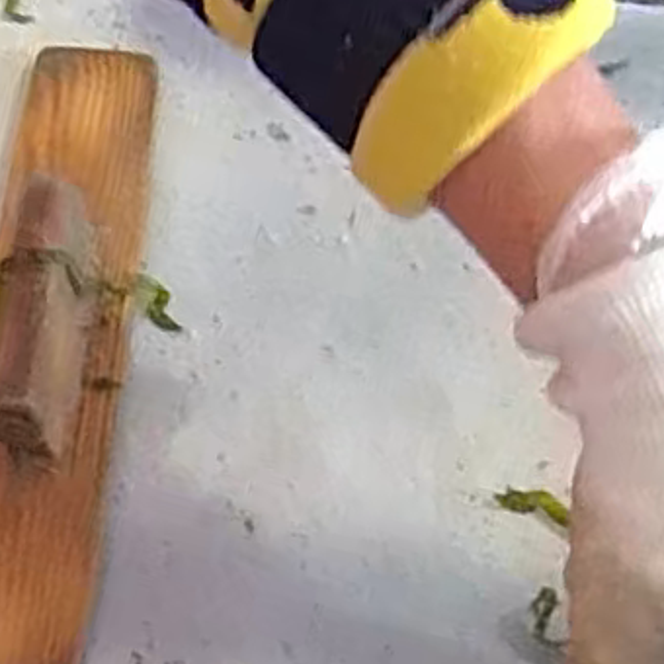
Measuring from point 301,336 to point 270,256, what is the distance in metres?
0.032

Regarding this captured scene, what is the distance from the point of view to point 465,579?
1.129 ft

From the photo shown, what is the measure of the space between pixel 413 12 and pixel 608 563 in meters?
0.126

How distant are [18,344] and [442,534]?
142 mm

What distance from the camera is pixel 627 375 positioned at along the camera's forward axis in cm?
24.4

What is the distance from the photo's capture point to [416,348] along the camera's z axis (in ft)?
1.248

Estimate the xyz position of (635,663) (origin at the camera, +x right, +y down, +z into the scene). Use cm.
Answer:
(6.6, 7.2, 24.2)

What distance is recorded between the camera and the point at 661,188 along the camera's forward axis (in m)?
0.247

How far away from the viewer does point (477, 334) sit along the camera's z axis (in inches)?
15.09

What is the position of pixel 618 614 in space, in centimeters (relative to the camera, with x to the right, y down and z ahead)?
(6.2, 6.2, 24.3)

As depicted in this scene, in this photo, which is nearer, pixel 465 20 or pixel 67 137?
pixel 465 20

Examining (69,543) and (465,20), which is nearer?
(465,20)

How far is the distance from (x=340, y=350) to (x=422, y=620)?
94mm

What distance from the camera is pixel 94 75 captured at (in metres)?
0.410

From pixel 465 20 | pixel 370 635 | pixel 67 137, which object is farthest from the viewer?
pixel 67 137

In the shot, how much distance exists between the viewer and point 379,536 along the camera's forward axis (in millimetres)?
349

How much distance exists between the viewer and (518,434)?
1.203ft

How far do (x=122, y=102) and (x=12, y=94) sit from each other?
0.041m

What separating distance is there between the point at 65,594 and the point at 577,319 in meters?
0.176

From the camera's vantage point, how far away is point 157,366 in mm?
369

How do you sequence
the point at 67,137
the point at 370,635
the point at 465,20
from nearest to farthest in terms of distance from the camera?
1. the point at 465,20
2. the point at 370,635
3. the point at 67,137

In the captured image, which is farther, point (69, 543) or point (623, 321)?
point (69, 543)

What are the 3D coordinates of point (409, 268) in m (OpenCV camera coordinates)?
(0.026, -0.021, 0.392)
